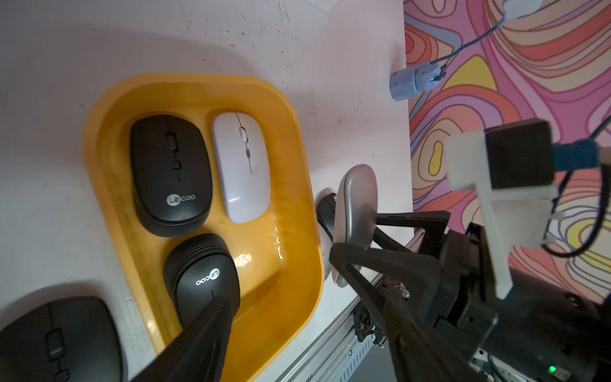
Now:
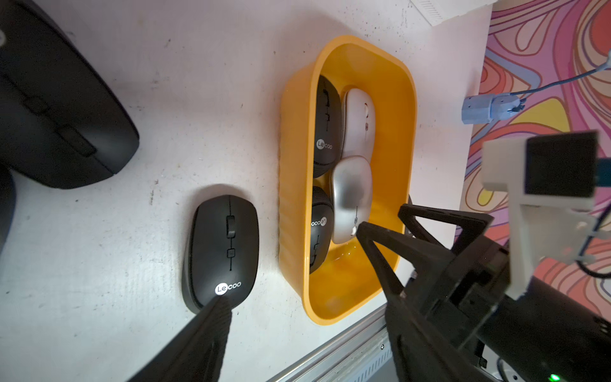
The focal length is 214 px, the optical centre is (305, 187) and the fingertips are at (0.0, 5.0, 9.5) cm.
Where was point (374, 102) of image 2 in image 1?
[257, 120]
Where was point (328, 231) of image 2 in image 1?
[229, 280]
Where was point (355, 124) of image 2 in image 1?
[232, 155]
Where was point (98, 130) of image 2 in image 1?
out of view
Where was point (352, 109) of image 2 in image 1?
[224, 138]
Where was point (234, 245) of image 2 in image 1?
[65, 364]
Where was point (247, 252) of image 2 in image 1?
[98, 358]
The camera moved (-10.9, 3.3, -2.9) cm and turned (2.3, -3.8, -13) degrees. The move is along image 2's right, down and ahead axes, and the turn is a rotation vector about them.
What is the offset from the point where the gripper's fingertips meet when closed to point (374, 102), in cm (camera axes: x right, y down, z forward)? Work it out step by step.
Same point in image 1: (257, 120)
Lens distortion: small
Corrected for the turn = (257, 120) rotated by (-2.3, 3.8, 13) degrees = (287, 123)
Shift in x = 287 - 374 = -87 px
Pixels from centre = 287 - 305 = -18 px
Depth = (focal length * move right - pixels from centre * move ahead) / shift = (214 * (-10.9) - (-18) * (-2.9)) / (-87) = (-2332.6 - 52.2) / (-87) = -2384.8 / (-87) = 27.4 cm
Right of the camera ~ 8.8 cm
Down from the camera ~ -10.3 cm
From the fingertips = (right, down, depth) - fingertips = (8.8, -10.3, 27.4) - (0.0, 5.0, 9.5) = (8.8, -15.3, 17.9) cm
Would the fingertips close on that exact spot? no
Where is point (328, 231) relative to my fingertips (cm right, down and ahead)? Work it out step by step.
Same point in image 1: (229, 280)
Lens distortion: small
Corrected for the turn = (229, 280) rotated by (-2.3, 3.8, 13) degrees = (224, 270)
Shift in x = 224 - 328 = -104 px
Pixels from centre = 224 - 305 = -81 px
Depth = (focal length * move right - pixels from centre * move ahead) / shift = (214 * (-10.9) - (-81) * (-2.9)) / (-104) = (-2332.6 - 234.9) / (-104) = -2567.5 / (-104) = 24.7 cm
Right of the camera ~ 2.6 cm
Down from the camera ~ 4.7 cm
From the fingertips = (right, down, depth) - fingertips = (2.6, 4.7, 24.7) - (0.0, 5.0, 9.5) = (2.6, -0.3, 15.2) cm
Would the fingertips close on that exact spot? no
